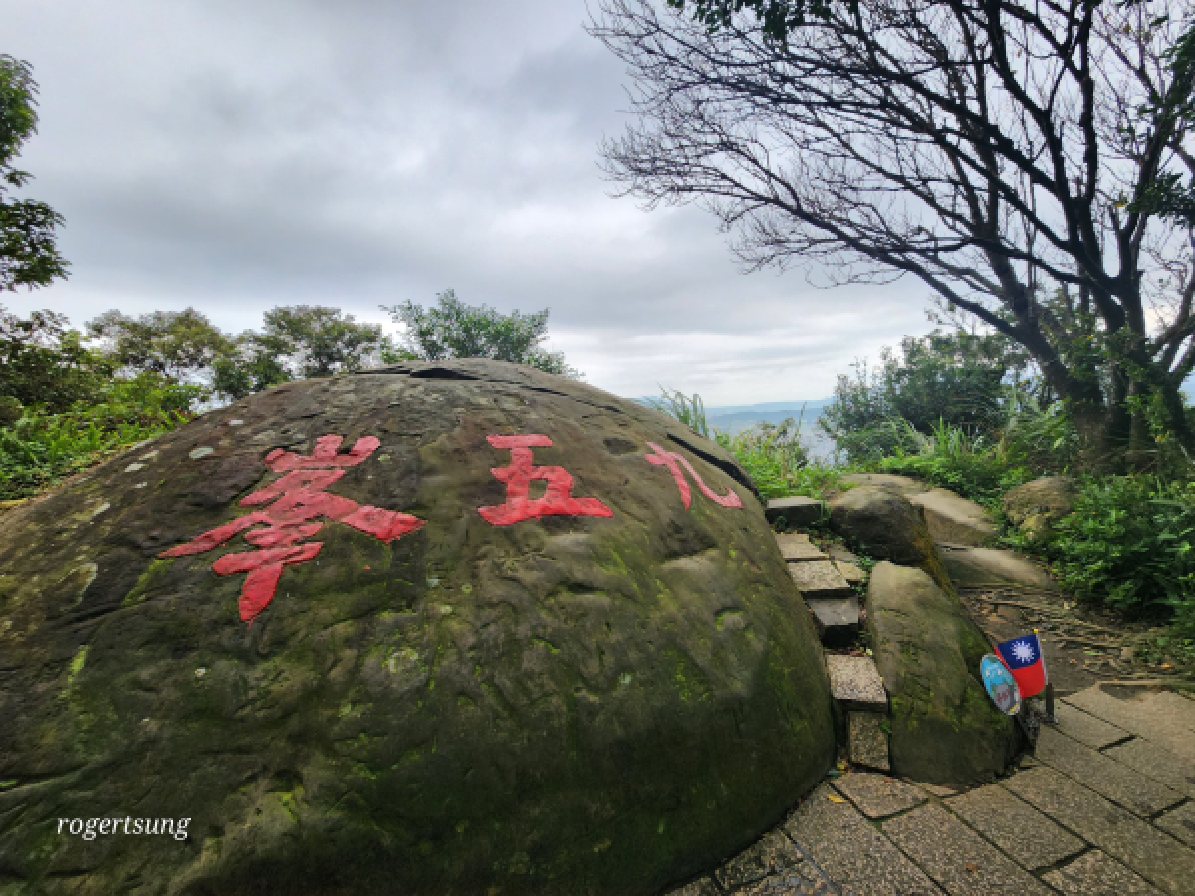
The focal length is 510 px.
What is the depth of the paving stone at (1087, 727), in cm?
234.8
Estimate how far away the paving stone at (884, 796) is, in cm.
181.9
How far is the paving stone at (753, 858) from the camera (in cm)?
155.9
